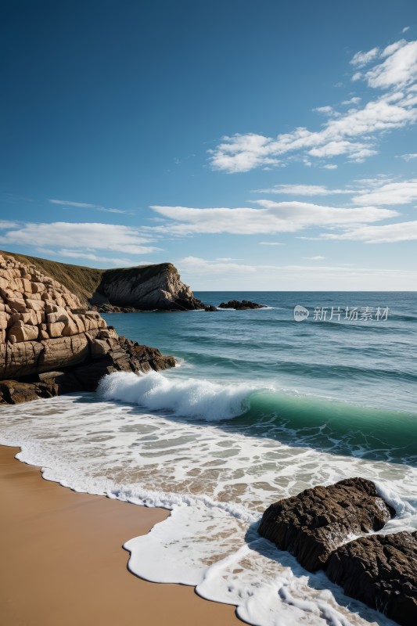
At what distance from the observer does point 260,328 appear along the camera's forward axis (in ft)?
137

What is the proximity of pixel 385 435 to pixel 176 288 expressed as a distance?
228ft

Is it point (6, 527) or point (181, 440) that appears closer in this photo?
point (6, 527)

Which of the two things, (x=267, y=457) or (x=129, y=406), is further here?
(x=129, y=406)

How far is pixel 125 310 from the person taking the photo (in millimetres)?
75812

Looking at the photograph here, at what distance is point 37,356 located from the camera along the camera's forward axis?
50.8ft

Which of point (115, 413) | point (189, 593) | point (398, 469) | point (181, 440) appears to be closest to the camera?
point (189, 593)

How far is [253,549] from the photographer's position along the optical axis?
17.7 feet

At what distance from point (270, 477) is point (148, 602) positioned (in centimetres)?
434

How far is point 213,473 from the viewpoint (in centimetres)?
832

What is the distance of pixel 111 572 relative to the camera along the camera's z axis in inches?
191

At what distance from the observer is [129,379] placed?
657 inches

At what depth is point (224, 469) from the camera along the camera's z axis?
8.56 m

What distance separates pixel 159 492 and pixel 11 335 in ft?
34.7

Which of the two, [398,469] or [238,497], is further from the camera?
[398,469]

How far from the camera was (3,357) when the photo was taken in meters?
14.5

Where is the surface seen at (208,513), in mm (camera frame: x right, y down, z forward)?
(0, 3410, 6477)

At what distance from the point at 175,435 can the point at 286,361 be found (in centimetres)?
1269

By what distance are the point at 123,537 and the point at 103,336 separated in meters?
13.8

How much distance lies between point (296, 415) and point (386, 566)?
28.6 ft

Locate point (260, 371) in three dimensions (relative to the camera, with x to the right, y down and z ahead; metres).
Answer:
(2.77, 3.08, 20.17)

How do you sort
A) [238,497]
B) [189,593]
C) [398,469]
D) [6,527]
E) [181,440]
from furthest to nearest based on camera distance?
[181,440]
[398,469]
[238,497]
[6,527]
[189,593]

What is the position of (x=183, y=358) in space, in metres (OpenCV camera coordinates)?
(-1.61, 2.94, 24.45)
